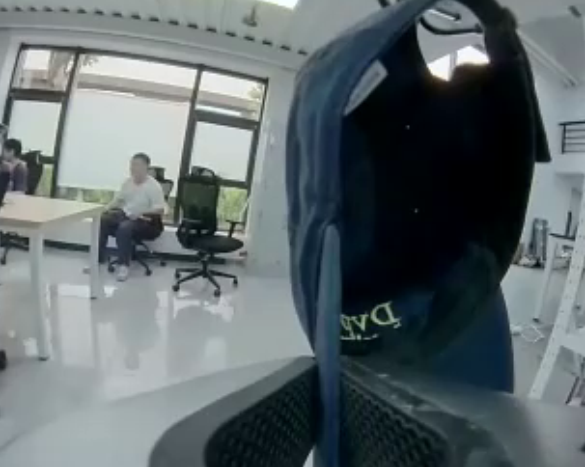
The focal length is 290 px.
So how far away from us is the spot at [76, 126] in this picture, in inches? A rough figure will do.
123 in.
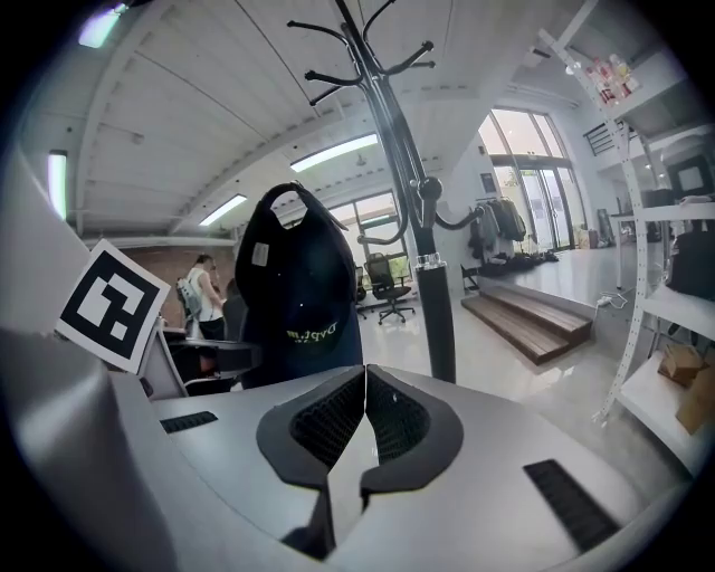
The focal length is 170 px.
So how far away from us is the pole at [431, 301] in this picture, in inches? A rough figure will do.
10 in.
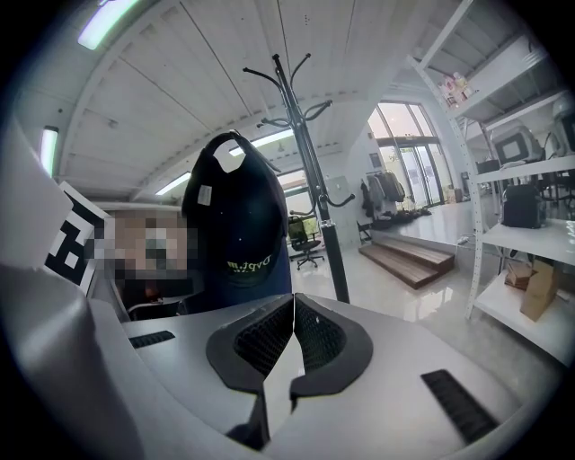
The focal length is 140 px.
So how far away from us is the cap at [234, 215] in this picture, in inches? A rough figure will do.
7 in.
